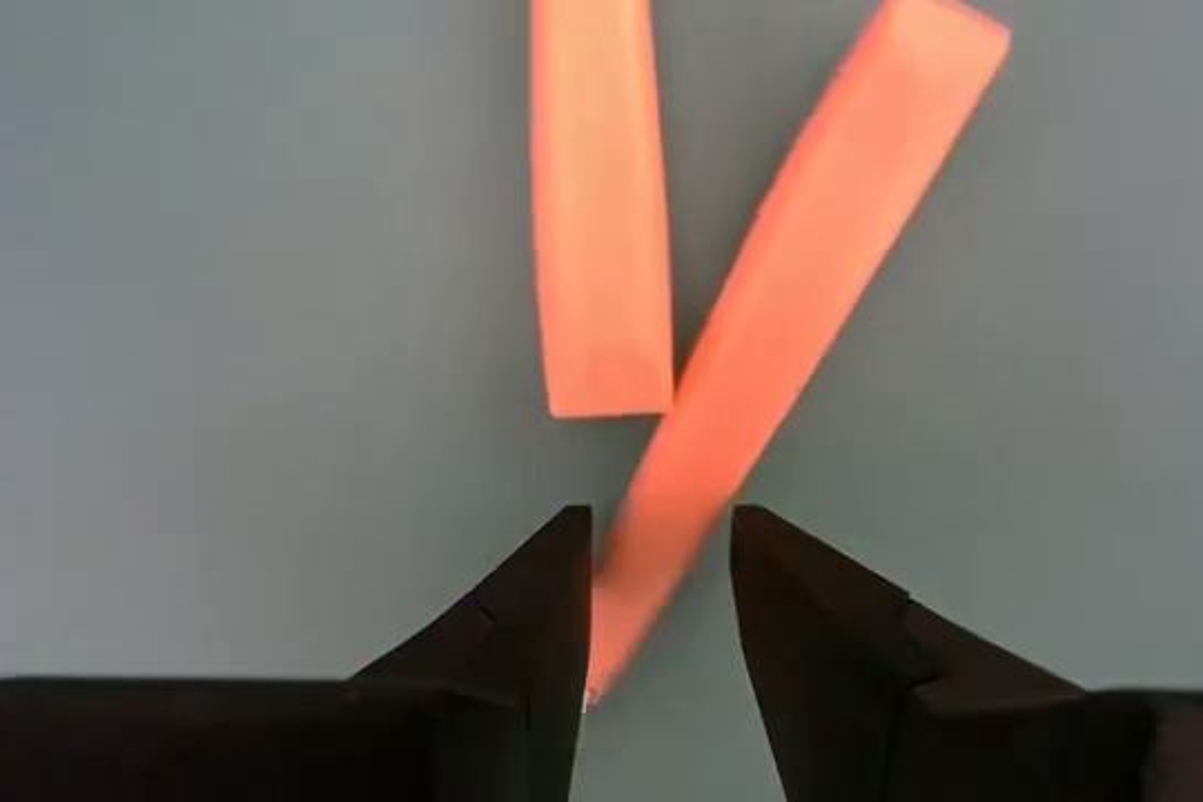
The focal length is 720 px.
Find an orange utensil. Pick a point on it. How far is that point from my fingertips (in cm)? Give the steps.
Where the fingertips would meet: at (659, 534), depth: about 11.0 cm
Orange utensil: at (930, 52), depth: about 9.6 cm
Forward = object depth - fingertip depth = 9.6 - 11.0 = -1.4 cm
Right of the fingertips: about 3.5 cm
Down from the fingertips: about -6.7 cm
Total distance = sqrt(forward^2 + right^2 + down^2) = sqrt((-1.4)^2 + 3.5^2 + (-6.7)^2) = 7.7 cm
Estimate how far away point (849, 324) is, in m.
0.120
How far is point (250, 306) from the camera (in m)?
0.121
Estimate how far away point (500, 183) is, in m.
0.118
